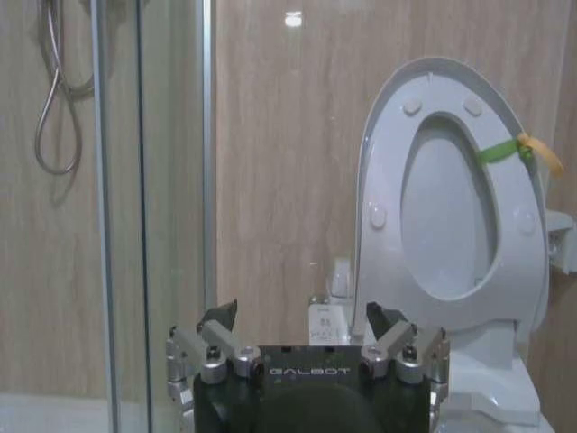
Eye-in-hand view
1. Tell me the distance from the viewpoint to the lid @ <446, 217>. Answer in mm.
651 mm.
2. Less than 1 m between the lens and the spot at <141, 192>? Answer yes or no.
Yes.
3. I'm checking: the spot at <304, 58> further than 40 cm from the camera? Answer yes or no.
Yes.
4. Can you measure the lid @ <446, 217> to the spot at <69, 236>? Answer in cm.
112.0 cm.
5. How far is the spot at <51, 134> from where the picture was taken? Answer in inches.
36.7 in.
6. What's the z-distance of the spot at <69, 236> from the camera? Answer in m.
0.941 m.
